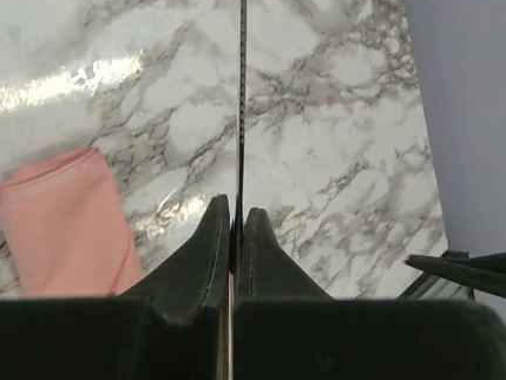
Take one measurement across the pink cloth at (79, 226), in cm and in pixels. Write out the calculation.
Real size ≈ 8.2 cm
Endpoints: (10, 250), (121, 213)
Size in pixels = √((121 − 10)² + (250 − 213)²) = 117 px
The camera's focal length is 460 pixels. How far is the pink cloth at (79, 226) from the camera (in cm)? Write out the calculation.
Distance from the camera = focal length × real size ÷ size in pixels = 460 × 8.2 ÷ 117 = 32.2 cm
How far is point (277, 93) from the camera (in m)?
0.502
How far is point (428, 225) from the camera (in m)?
0.709
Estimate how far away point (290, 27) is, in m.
0.512
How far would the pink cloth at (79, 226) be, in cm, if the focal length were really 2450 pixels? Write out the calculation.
Distance from the camera = focal length × real size ÷ size in pixels = 2450 × 8.2 ÷ 117 = 171.7 cm
